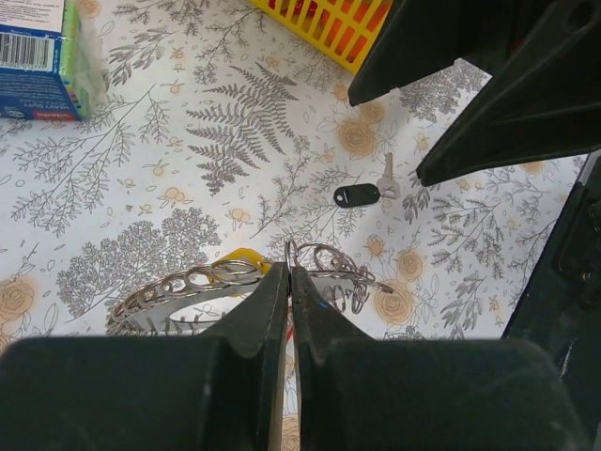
Who's farther from the camera here, the small silver key at (388, 177) or the blue-green carton at (33, 47)?
A) the small silver key
B) the blue-green carton
A)
How far is the dark-headed key at (357, 195) from me, looking through this camera?
A) 3.747 meters
B) 0.790 meters
C) 1.720 meters
D) 0.363 meters
D)
What's the depth to the spot at (208, 37)?
A) 0.382 meters
B) 0.723 meters
A)
nearer the camera? the spot at (97, 265) or the spot at (105, 85)
A) the spot at (97, 265)
B) the spot at (105, 85)
A)
